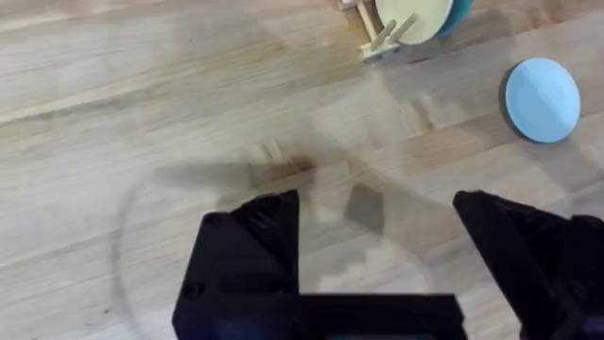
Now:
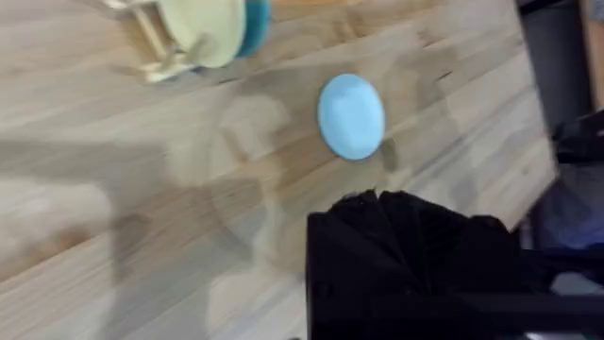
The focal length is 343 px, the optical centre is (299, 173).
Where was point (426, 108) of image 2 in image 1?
out of view
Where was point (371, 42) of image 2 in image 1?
[570, 27]
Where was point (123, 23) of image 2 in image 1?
[347, 13]
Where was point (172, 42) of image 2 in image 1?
[382, 27]
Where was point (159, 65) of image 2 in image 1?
[371, 44]
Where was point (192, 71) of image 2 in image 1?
[394, 50]
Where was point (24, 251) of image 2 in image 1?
[273, 168]
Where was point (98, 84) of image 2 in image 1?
[328, 59]
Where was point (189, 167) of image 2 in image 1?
[384, 127]
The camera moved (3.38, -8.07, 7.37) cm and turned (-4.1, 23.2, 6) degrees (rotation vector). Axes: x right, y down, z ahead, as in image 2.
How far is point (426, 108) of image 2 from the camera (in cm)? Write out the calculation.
In image 1: out of view, so can't triangulate
Estimated depth ≈ 56.0 cm
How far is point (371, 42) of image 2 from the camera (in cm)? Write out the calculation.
In image 1: (570, 27)
Lens distortion: small
Corrected for the turn = (570, 27) rotated by (4.1, -23.2, -6) degrees = (382, 10)
Disparity in y = 10 - 42 = -32 px
Pixels from centre = 10 - 173 = -163 px
Depth = (focal length × move down - pixels from centre × move ahead) / disparity = (343 × (-8.07) - (-163) × 7.37) / (-32) = (-2768.01 - (-1201.31)) / (-32) = -1566.7 / (-32) = 49.0 cm
